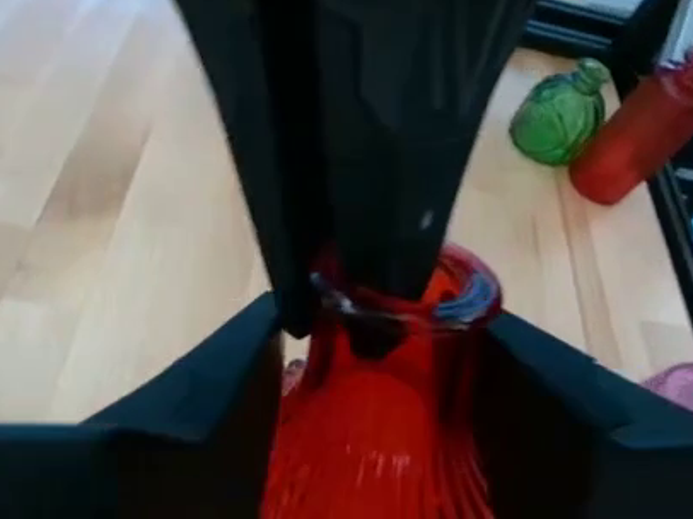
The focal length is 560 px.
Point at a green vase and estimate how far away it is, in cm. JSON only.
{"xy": [557, 120], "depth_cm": 45.0}
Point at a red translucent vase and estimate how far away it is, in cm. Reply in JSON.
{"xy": [671, 106], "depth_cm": 38.6}
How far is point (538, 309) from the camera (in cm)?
38.9
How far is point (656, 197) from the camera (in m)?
0.487
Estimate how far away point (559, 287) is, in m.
0.403
